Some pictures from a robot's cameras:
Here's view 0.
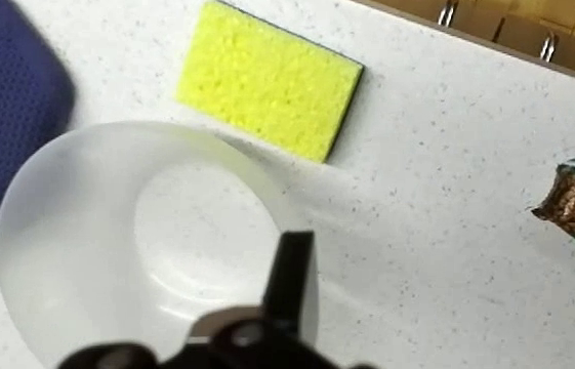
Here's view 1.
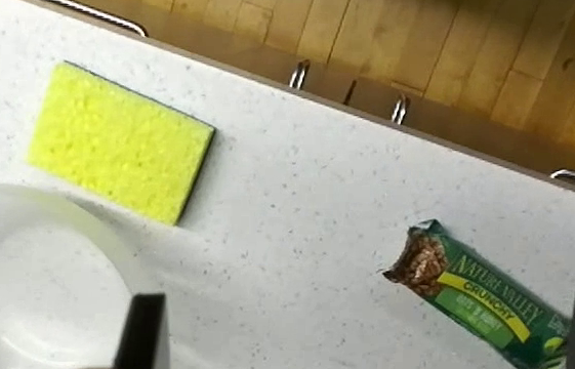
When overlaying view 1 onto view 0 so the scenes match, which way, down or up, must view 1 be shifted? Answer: up
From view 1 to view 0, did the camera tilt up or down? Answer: down
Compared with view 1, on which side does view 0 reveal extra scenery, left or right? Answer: left
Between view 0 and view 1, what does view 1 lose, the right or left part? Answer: left
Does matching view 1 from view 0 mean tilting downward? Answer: no
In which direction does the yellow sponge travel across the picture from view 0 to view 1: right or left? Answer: left
